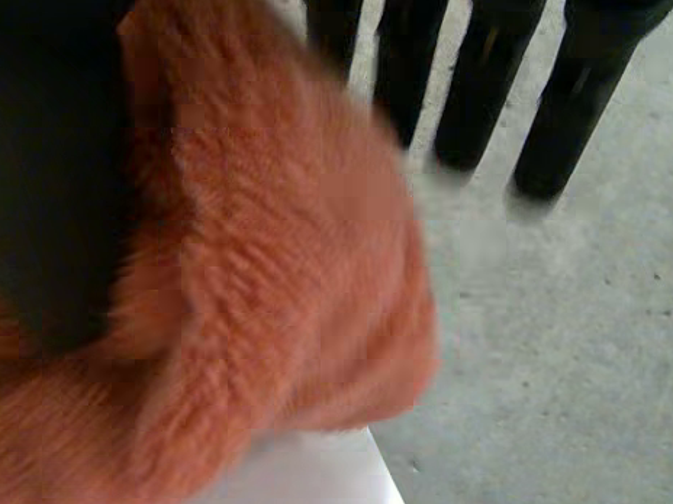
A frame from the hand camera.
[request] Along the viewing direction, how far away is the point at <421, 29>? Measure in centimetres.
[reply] 13.3
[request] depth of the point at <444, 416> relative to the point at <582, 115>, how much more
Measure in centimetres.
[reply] 41.4
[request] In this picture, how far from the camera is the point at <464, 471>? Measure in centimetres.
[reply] 55.3
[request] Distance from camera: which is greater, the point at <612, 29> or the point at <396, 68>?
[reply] point at <396, 68>
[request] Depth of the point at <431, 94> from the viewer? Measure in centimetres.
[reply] 48.0
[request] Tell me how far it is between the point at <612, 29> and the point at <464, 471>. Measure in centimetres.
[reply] 52.0
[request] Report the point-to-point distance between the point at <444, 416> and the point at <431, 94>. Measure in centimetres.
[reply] 29.2
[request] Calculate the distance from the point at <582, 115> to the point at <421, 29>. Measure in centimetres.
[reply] 4.0
